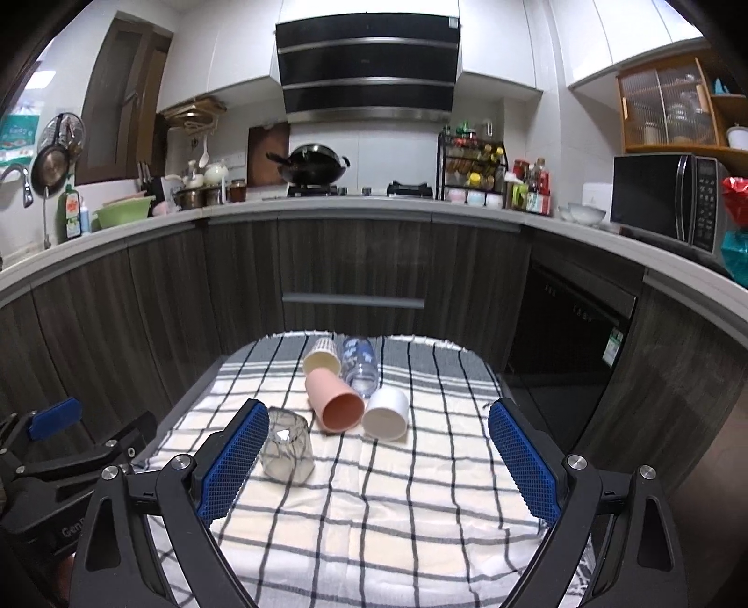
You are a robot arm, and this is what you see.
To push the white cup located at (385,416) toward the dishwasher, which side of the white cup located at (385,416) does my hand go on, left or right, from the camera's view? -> left
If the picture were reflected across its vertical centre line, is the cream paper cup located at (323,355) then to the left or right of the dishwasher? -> right
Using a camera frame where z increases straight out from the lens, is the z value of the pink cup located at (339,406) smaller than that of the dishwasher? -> yes
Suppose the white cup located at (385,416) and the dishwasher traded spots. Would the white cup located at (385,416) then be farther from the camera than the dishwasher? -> yes
